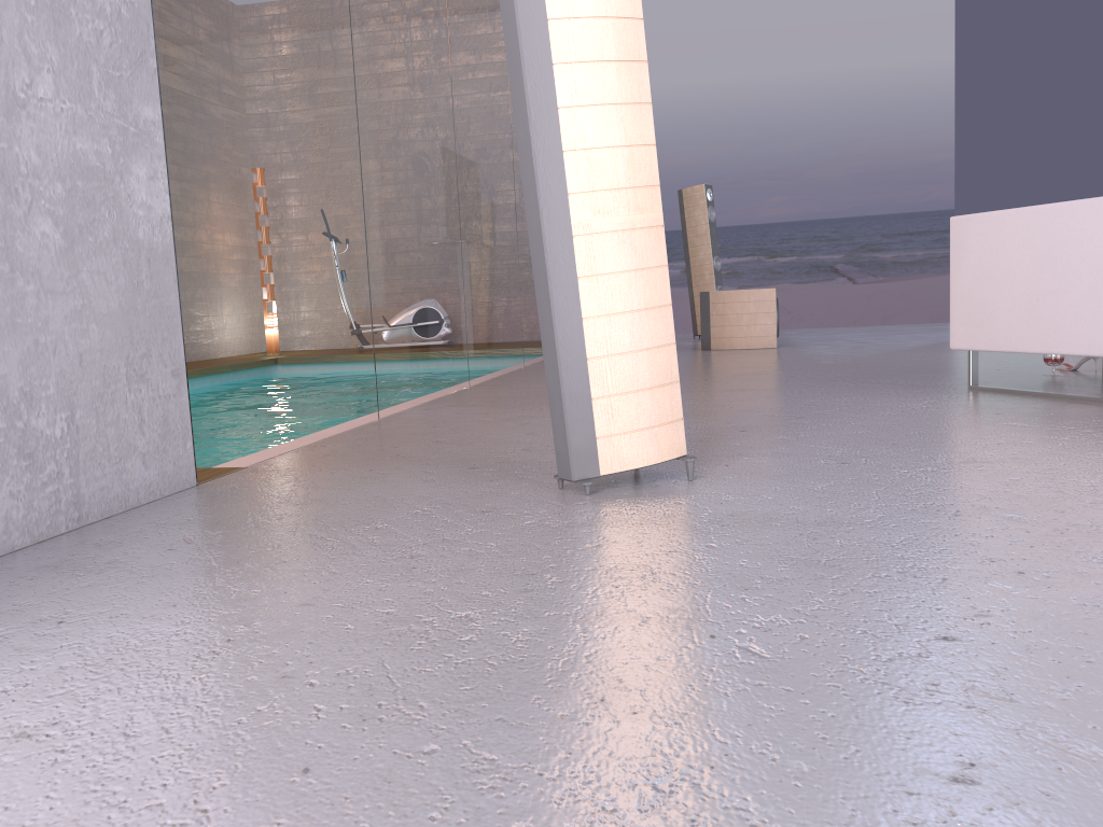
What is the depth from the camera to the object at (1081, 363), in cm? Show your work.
Opposite edges: (1054, 367), (1097, 361)
Physical span parallel to the image plane: about 21.1 cm
Span in pixels = sqrt((1097 - 1054)^2 + (367 - 361)^2) = 43 px
Focal length: about 960 px
Depth = focal length * physical span / span in pixels = 960 * 21.1 / 43 = 471.1 cm
